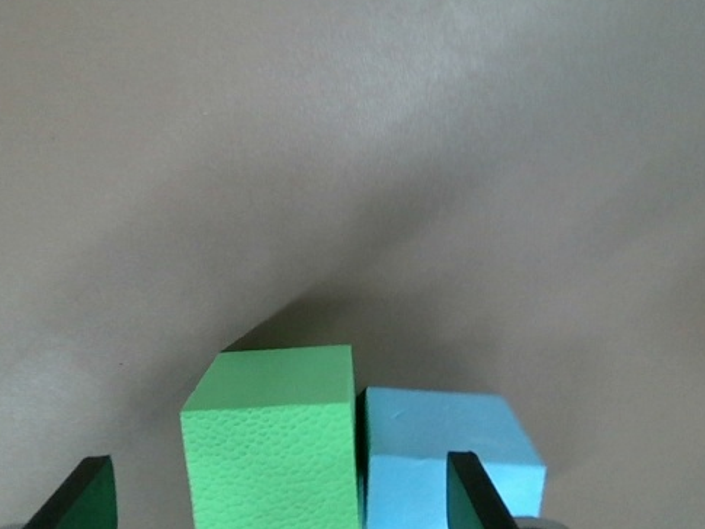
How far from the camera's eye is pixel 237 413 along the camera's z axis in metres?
0.19

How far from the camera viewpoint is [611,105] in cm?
23.1

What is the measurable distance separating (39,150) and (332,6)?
137mm

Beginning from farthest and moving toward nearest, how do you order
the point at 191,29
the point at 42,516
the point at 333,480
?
the point at 191,29
the point at 333,480
the point at 42,516

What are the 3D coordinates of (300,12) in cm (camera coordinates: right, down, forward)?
(-2.1, -10.1, 22.2)

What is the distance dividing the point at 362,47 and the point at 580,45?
8.6cm

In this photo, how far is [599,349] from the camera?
0.821ft

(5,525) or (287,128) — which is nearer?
(287,128)

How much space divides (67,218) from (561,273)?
21.4 centimetres

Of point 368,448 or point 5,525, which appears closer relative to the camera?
point 368,448

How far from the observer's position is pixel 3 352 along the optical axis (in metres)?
0.25

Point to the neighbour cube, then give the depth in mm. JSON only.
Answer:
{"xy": [432, 438], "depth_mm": 214}

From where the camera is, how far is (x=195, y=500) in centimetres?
20.0

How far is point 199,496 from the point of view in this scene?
199mm

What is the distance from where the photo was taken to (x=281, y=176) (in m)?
0.23

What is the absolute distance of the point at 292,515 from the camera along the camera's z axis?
0.658 feet

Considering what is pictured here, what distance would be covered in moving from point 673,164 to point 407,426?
15.2 centimetres

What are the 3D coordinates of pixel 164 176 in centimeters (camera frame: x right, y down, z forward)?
(-8.0, -3.7, 23.4)
